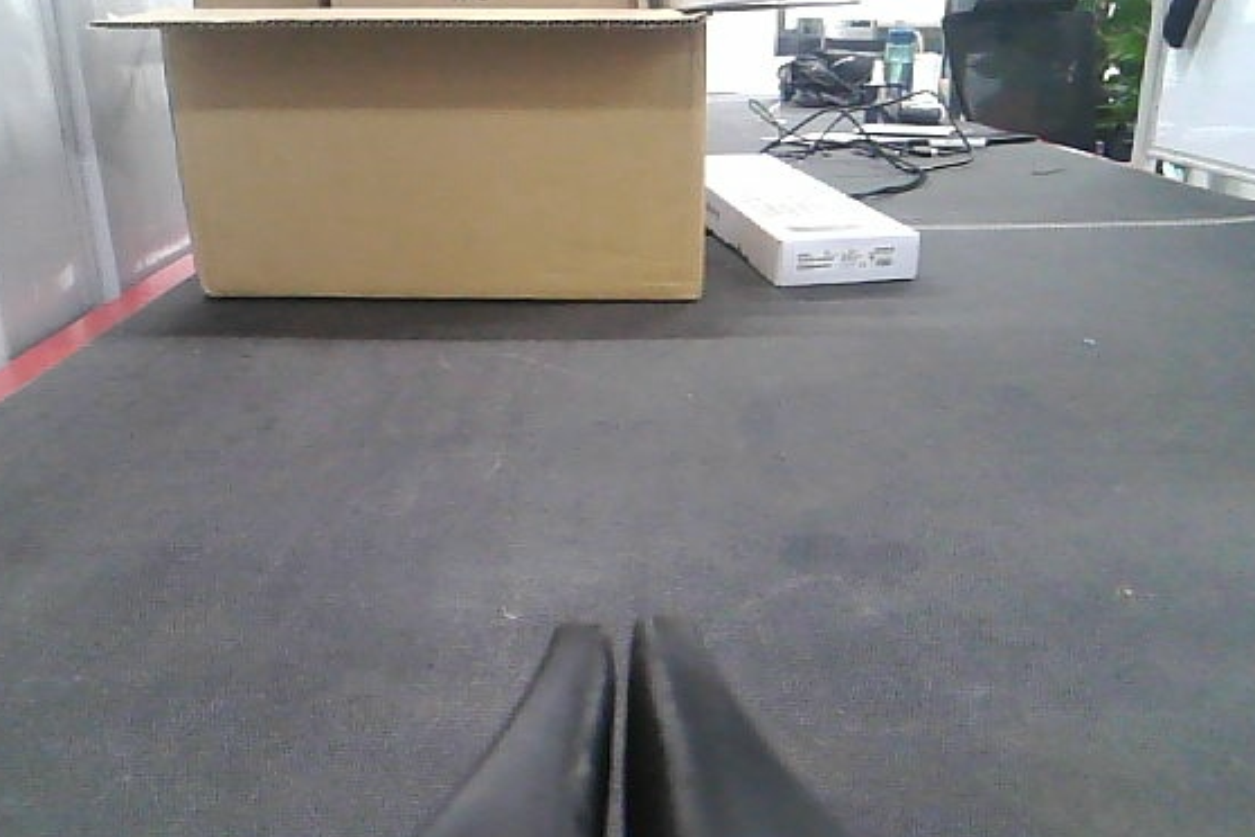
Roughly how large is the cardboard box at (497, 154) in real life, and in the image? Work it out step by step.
True size: about 44.4 cm
Edge pixels: (178, 154), (702, 154)
Apparent size = 702 - 178 = 524 px
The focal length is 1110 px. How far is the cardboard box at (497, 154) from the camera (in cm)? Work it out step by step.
Distance from the camera = focal length * true size / apparent size = 1110 * 44.4 / 524 = 94.1 cm
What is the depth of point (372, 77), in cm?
91.5
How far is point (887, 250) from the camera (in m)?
1.054
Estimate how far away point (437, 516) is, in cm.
58.3
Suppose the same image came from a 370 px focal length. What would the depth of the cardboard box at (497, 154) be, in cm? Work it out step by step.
Distance from the camera = focal length * true size / apparent size = 370 * 44.4 / 524 = 31.4 cm
